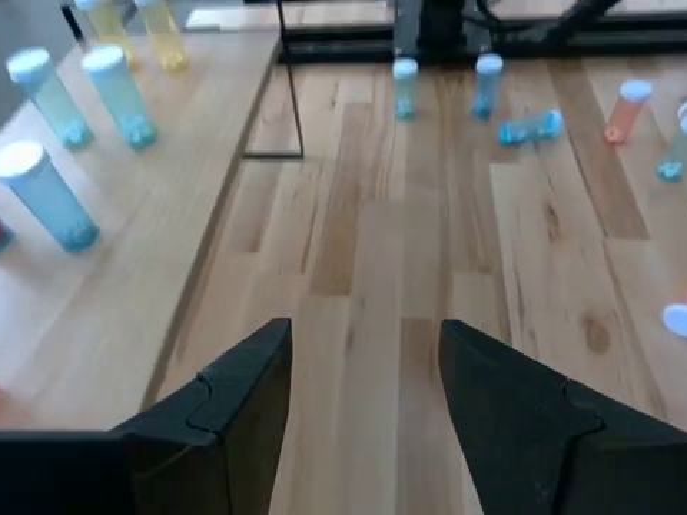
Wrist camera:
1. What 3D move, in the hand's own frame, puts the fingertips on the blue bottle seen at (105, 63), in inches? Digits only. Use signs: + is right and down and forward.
-5.9, -2.9, +8.2
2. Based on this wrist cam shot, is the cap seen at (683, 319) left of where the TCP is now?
No.
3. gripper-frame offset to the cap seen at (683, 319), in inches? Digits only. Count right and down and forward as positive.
+9.9, +4.1, +8.4
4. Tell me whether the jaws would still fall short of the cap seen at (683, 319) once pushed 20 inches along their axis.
No.
